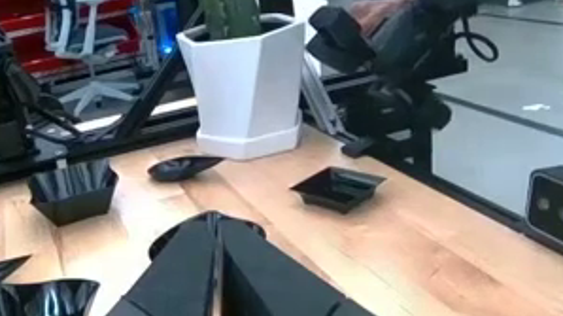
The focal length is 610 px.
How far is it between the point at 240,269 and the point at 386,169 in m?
0.565

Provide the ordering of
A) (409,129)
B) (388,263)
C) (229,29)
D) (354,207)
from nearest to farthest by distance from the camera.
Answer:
(388,263), (354,207), (229,29), (409,129)

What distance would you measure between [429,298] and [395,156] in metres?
0.259

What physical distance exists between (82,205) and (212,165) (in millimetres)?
158

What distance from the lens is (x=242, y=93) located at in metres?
0.661

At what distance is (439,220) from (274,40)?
252 millimetres

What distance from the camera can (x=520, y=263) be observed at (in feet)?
1.526

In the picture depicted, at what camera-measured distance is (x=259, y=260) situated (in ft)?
0.289

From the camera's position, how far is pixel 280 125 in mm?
698

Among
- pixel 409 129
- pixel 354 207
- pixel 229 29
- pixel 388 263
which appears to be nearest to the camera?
pixel 388 263

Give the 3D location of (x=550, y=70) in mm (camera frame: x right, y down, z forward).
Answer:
(1554, -517, 3958)

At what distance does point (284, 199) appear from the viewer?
594mm

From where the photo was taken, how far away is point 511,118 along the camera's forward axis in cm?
328.3

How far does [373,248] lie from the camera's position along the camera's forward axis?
49.7 cm

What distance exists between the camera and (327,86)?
0.906m

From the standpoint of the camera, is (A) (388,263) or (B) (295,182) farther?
(B) (295,182)

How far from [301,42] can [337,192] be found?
193 mm

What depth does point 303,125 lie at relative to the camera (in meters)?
0.784

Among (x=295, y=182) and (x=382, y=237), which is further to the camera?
(x=295, y=182)

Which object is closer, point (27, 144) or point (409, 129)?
point (27, 144)

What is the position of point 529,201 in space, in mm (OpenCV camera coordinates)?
(179, 32, 494)

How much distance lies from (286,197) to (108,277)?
193 millimetres

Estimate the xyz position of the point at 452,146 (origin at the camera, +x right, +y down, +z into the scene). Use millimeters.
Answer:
(760, -54, 2997)
